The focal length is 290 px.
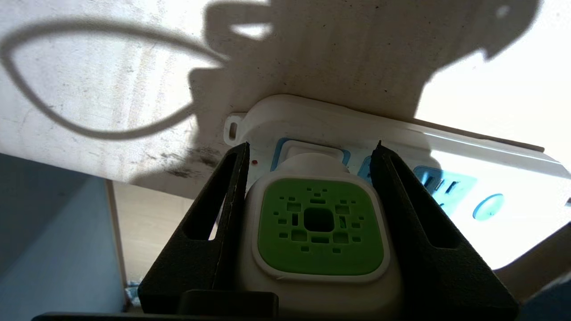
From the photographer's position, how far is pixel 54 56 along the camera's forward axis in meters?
0.15

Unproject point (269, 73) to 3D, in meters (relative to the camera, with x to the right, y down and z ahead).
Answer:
(-0.009, -0.047, 0.150)

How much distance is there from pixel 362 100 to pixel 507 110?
76 mm

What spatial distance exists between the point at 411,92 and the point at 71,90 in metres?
0.18

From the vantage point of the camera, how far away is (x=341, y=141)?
145 millimetres

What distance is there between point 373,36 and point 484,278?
110 mm

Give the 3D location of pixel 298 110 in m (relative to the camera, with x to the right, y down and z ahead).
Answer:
(0.006, -0.026, 0.143)

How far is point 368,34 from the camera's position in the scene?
136 mm

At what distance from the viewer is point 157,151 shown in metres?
0.18

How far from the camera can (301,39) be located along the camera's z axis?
13.9cm

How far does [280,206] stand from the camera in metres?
0.09

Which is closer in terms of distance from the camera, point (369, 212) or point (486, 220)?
point (369, 212)

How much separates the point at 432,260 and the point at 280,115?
0.302 ft

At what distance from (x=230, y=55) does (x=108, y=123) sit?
3.41 inches

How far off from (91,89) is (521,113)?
0.23 metres

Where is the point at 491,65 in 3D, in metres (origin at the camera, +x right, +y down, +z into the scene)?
(0.100, -0.048, 0.140)

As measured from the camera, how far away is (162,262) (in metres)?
0.07

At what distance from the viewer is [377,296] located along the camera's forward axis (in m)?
0.07

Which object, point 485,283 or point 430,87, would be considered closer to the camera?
point 485,283

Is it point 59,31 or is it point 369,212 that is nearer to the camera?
point 369,212

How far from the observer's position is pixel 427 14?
0.13 metres
